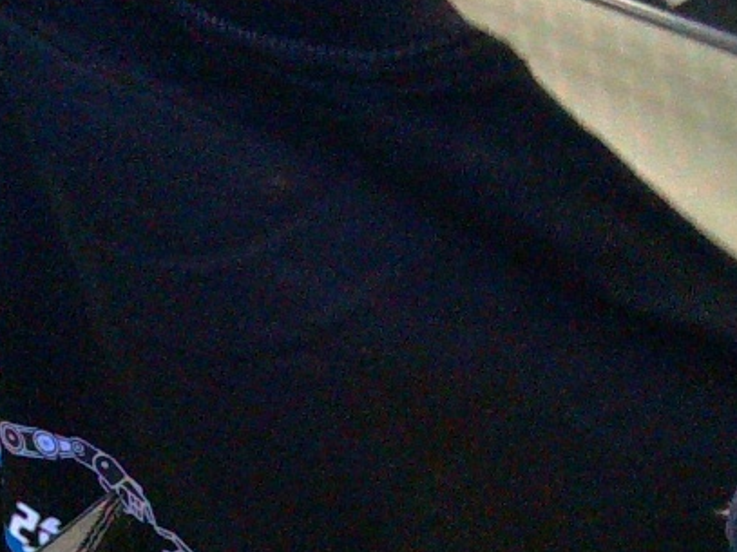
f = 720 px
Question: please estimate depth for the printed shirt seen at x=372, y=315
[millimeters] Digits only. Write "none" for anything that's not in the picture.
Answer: 169

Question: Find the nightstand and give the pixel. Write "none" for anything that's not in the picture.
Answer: none

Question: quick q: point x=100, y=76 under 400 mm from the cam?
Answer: yes

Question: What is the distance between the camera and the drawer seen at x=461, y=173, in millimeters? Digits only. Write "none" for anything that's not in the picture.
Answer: none

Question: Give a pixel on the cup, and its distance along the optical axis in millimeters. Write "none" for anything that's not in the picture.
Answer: none

